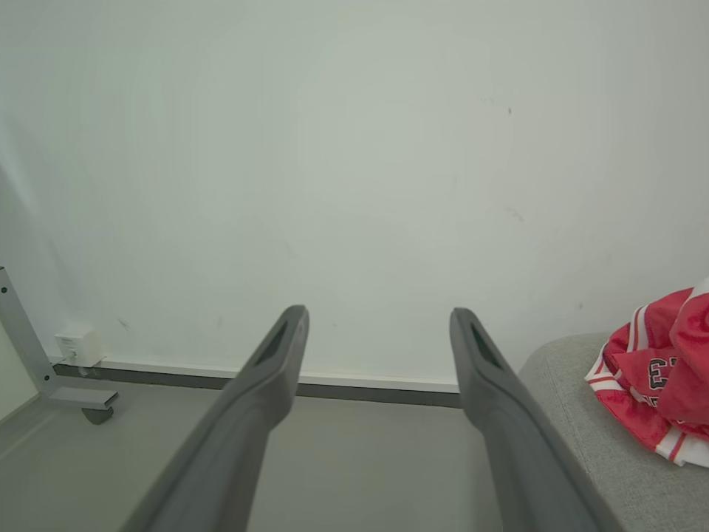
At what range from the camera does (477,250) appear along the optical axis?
24.85 inches

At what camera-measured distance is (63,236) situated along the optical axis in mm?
851

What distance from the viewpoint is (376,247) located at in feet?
2.221

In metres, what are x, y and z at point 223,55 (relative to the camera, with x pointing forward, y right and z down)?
(0.624, -0.210, -0.338)

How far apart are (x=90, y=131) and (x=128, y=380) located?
0.598 metres

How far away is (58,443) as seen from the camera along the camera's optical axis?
0.787m

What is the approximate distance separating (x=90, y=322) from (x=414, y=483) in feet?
2.827

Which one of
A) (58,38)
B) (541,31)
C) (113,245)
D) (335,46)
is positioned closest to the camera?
(541,31)

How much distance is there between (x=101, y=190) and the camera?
0.781 meters

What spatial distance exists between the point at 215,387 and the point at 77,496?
0.323 meters

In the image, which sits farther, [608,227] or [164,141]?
[164,141]

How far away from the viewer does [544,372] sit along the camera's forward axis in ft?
1.247

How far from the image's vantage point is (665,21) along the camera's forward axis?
455 millimetres

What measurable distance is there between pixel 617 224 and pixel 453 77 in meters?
0.351

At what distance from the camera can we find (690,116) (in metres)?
0.481

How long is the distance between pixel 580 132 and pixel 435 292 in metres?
0.347

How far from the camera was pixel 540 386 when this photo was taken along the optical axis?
1.211 feet

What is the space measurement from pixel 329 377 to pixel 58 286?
27.28 inches

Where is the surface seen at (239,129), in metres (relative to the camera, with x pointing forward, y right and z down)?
(0.663, -0.197, -0.234)

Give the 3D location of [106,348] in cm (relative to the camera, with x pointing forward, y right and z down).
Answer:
(95.2, -63.1, 21.1)

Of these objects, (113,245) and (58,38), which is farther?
(113,245)

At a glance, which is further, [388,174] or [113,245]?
[113,245]

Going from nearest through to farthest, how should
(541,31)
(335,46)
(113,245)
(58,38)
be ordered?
(541,31) → (335,46) → (58,38) → (113,245)
